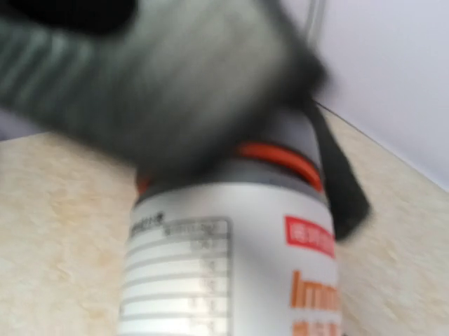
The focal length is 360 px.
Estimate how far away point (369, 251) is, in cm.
42.7
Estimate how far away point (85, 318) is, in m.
0.319
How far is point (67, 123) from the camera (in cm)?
3.1
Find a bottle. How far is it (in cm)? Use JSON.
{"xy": [231, 253], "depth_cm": 6.2}
